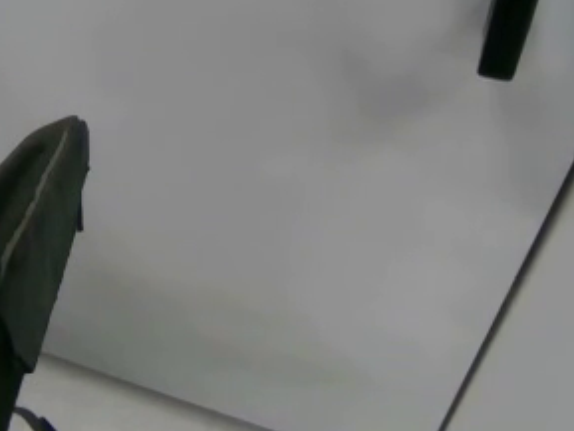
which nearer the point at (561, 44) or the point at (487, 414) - the point at (561, 44)
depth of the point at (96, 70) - 27.9 centimetres
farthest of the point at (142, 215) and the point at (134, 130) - the point at (142, 215)
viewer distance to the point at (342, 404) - 46.6 centimetres
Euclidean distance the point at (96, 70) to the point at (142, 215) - 10.4 centimetres
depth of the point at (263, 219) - 32.3 centimetres
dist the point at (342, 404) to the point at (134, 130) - 26.0 centimetres
